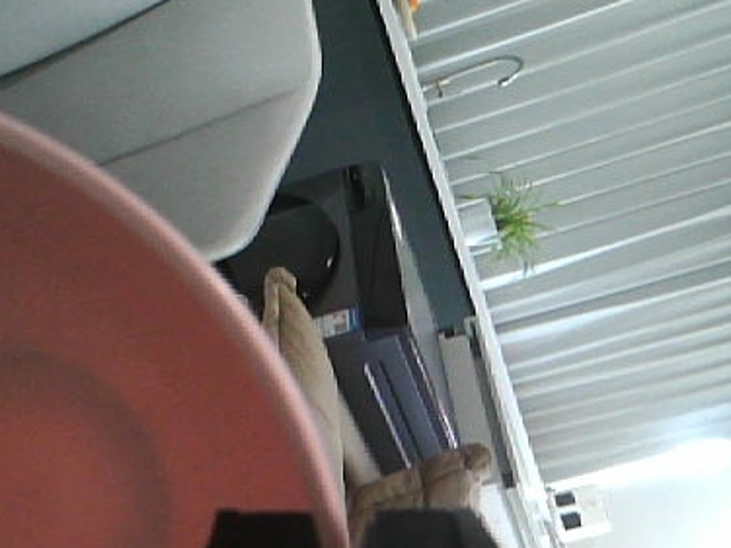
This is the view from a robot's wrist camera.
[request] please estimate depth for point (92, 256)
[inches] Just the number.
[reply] 5.3
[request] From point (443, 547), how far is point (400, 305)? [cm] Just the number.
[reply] 175.6
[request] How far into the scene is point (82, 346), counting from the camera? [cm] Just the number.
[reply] 15.2
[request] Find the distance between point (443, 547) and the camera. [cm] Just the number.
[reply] 10.4
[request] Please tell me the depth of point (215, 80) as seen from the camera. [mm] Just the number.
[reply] 1047
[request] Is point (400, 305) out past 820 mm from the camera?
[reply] yes
